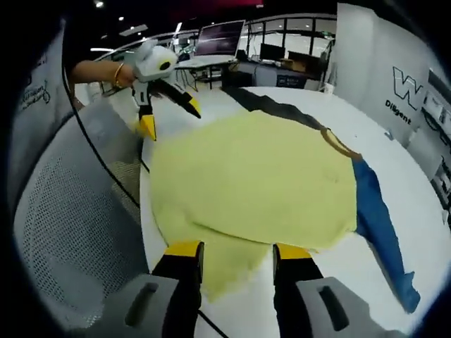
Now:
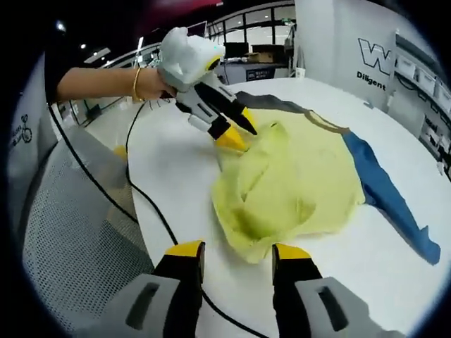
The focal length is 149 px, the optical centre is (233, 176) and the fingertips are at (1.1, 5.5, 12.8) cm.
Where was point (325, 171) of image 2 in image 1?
[323, 191]
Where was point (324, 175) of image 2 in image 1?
[321, 194]
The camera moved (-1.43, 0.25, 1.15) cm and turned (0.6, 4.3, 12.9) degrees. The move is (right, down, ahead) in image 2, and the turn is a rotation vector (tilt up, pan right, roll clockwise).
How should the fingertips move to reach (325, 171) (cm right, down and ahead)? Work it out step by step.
In image 1: (323, 191)
Lens distortion: noticeable, but triangulation still works here
With the camera's turn undone = (323, 191) rotated by (-0.6, -4.3, -12.9) degrees = (310, 173)
Disparity in x = 310 − 325 = -15 px
Pixels from centre = 310 − 233 = 77 px
Depth = (focal length × move right − pixels from centre × move ahead) / disparity = (149 × (-1.43) − 77 × 1.15) / (-15) = (-213.07 − 88.55) / (-15) = -301.62 / (-15) = 20.1 cm
Right of the camera ≈ 14.2 cm
Down from the camera ≈ -0.7 cm
Offset = (right, down, depth) − fingertips = (14.2, -0.7, 20.1) − (1.1, 5.5, 12.8) = (13.1, -6.2, 7.3) cm
Would the fingertips close on that exact spot? no
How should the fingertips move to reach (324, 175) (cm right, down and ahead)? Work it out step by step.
In image 1: (321, 194)
Lens distortion: too large to triangulate
Depth ≈ 19.9 cm
Right of the camera ≈ 13.9 cm
Down from the camera ≈ -0.1 cm
Offset = (right, down, depth) − fingertips = (13.9, -0.1, 19.9) − (1.1, 5.5, 12.8) = (12.8, -5.6, 7.1) cm
Would the fingertips close on that exact spot? no
